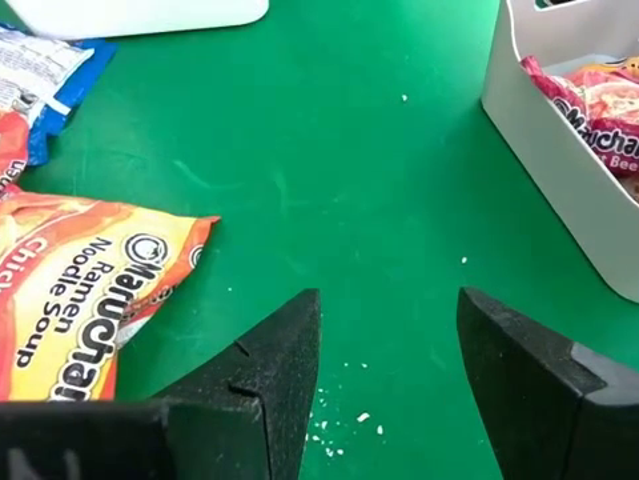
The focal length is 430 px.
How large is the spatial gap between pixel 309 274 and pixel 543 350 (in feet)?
0.575

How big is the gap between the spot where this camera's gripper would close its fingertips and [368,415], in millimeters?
116

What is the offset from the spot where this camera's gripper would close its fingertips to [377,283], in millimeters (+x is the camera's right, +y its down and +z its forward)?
(11, 5, 128)

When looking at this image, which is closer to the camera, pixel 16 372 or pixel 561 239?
pixel 16 372

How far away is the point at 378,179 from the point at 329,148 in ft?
0.128

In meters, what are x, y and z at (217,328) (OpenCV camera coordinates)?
(-0.051, 0.045, 0.229)

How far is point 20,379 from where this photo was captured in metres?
0.184

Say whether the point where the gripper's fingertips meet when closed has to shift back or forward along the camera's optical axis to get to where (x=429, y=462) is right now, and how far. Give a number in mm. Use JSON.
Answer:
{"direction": "forward", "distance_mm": 85}

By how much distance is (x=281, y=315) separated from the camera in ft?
0.294

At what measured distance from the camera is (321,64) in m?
0.320

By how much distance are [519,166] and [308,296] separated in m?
0.220

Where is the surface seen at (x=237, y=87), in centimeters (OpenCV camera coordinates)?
(-5.7, -10.7, 31.2)

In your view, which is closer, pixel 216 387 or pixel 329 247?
pixel 216 387

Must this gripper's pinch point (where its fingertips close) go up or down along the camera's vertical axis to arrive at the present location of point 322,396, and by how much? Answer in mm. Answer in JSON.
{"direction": "down", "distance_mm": 57}

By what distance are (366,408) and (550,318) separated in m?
0.108

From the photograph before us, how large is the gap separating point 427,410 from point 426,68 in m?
0.235

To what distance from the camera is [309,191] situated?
0.267 m

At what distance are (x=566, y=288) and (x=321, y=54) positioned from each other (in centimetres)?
23.3

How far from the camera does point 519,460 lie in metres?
0.075

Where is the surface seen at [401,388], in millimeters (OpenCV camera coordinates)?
(40, 72, 209)

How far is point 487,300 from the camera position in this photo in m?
0.096

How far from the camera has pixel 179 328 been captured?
0.230 m

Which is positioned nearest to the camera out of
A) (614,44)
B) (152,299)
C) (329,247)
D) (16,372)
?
(16,372)

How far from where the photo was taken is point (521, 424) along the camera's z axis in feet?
0.242

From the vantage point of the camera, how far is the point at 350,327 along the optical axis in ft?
0.738

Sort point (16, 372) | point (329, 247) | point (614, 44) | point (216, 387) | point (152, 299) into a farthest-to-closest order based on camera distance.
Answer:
point (614, 44), point (329, 247), point (152, 299), point (16, 372), point (216, 387)

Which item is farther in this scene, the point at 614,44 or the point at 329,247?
the point at 614,44
